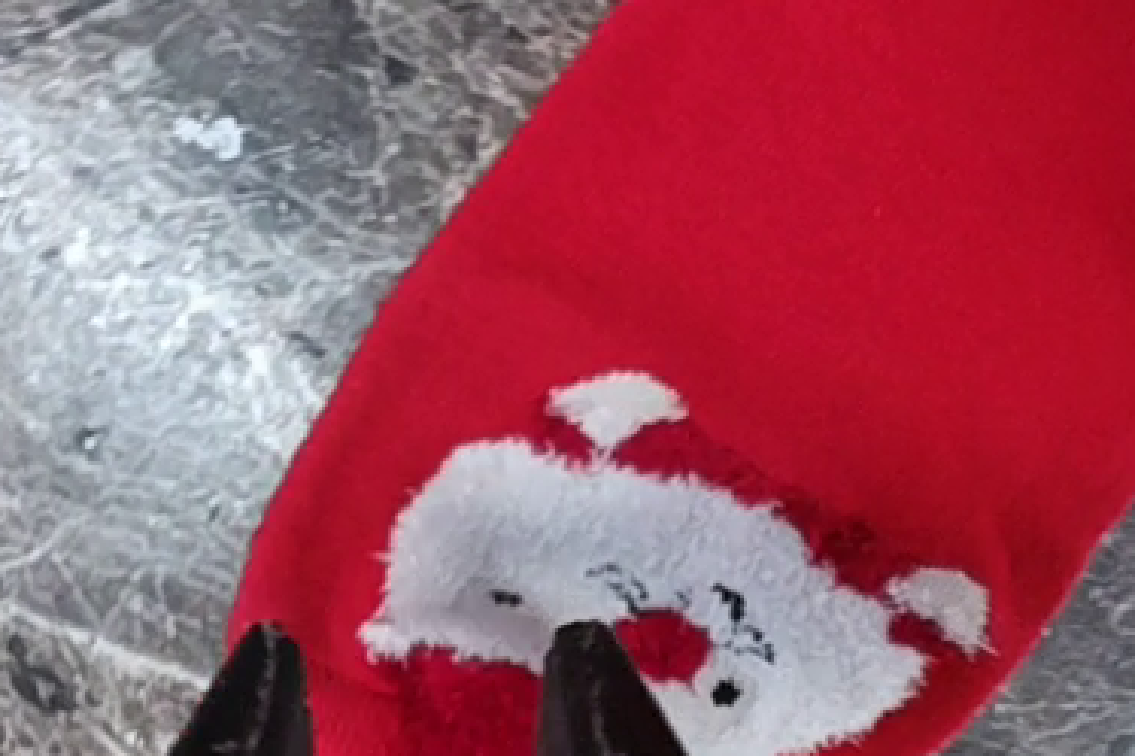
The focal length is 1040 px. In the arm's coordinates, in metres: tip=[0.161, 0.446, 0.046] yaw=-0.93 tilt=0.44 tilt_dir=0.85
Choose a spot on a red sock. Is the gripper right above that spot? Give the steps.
Red sock: pixel (787, 371)
Spot straight below the gripper: (456, 547)
Error right in the picture: about 0.034 m
Error up in the picture: about 0.020 m
Picture right, in the arm's axes = (cos(yaw), sin(yaw)) = (cos(-0.93), sin(-0.93)) = (0.598, -0.802)
Picture up, in the arm's axes = (-sin(yaw), cos(yaw)) = (0.802, 0.598)
Move = error right * picture right + error up * picture up = 0.034 * (0.598, -0.802) + 0.020 * (0.802, 0.598) = (0.036, -0.015) m
Goal = tip + move = (0.161, 0.446) + (0.036, -0.015) = (0.197, 0.431) m
Length of the move = sqrt(0.036^2 + (-0.015)^2) = 0.039 m
Lined up (within 0.02 m)? 0.039 >= 0.02, so no
